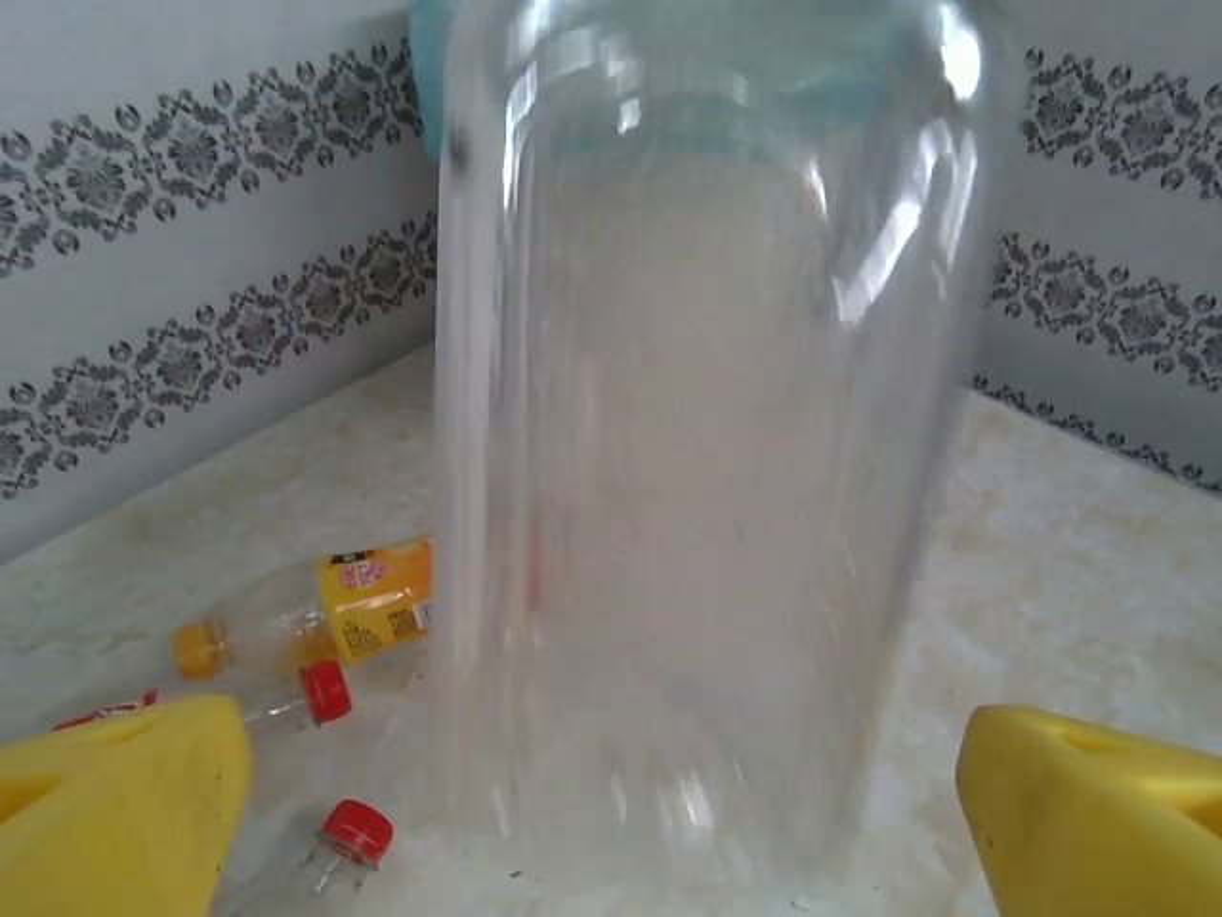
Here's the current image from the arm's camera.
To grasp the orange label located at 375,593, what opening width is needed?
0.055 m
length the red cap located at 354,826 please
0.028 m
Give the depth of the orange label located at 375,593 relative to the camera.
0.402 m
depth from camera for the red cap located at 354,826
0.328 m
